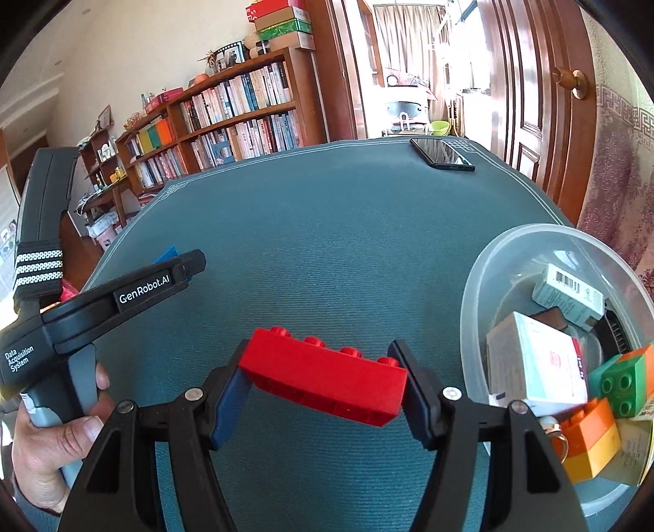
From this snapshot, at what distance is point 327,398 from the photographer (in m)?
0.08

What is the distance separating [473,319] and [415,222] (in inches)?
5.66

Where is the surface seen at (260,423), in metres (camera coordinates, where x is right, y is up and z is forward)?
(-0.037, -0.085, 0.129)

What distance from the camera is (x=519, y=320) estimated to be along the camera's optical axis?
0.292 feet

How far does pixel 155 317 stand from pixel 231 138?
3.989 feet

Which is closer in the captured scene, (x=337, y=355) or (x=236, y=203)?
(x=337, y=355)

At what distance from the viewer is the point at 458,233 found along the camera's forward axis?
0.21 meters

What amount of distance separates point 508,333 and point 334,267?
145 mm

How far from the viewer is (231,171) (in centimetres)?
47.8

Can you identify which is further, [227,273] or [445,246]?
[227,273]

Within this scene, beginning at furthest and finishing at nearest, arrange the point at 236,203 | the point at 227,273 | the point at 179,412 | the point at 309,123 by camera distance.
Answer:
the point at 309,123, the point at 236,203, the point at 227,273, the point at 179,412

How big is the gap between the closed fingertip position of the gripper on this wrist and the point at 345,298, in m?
0.06

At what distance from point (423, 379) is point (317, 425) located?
73mm

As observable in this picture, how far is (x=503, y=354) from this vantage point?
0.303ft

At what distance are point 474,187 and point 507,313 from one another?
21.1cm

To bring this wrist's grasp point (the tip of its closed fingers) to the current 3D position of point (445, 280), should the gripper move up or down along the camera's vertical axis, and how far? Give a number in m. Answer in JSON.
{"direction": "up", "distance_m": 0.036}

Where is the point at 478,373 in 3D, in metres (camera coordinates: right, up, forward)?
(0.073, -0.044, 0.096)

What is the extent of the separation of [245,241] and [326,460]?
225 mm

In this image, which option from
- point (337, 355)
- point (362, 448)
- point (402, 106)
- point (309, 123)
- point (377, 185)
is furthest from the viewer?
point (402, 106)

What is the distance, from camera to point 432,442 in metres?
0.06

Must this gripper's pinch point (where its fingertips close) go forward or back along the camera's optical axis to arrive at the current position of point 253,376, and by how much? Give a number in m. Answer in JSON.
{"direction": "back", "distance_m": 0.038}

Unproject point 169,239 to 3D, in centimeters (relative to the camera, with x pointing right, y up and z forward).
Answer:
(-22.4, 5.9, 31.6)

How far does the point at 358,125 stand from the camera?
1.11 metres

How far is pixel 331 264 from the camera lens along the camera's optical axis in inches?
8.41

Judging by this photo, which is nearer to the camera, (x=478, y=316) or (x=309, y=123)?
(x=478, y=316)

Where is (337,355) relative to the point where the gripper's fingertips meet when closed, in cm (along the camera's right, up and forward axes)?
(0.5, 0.9, -3.9)

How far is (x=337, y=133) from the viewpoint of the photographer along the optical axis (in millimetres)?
1092
